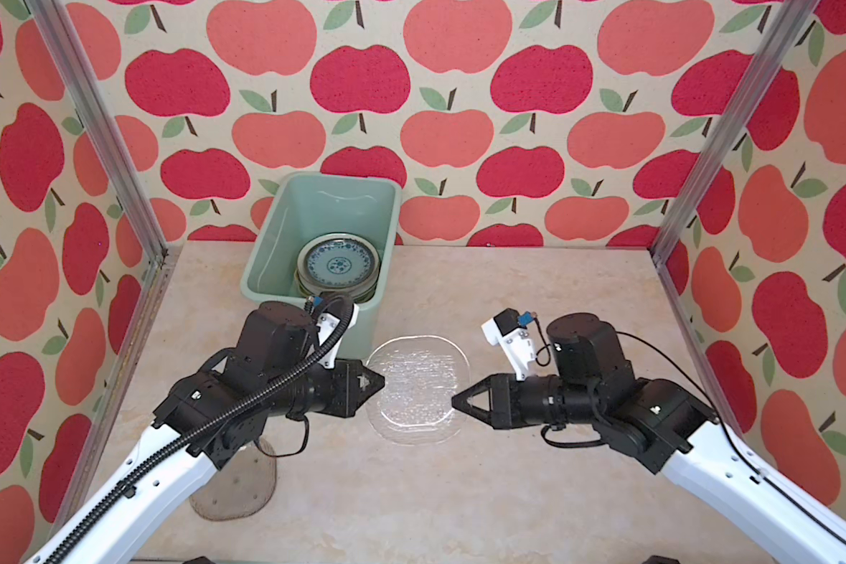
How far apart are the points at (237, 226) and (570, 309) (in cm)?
77.1
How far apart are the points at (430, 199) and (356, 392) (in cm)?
62.1
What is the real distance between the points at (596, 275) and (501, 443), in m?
0.475
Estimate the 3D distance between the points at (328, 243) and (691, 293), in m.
0.812
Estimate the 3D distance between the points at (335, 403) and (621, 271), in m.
0.866
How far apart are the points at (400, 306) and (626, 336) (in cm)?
55.6
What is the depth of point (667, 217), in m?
1.195
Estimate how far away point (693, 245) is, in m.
1.145
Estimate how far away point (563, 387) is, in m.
0.608
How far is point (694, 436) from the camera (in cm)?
49.3
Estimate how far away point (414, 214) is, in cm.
119.0
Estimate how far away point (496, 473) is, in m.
0.903
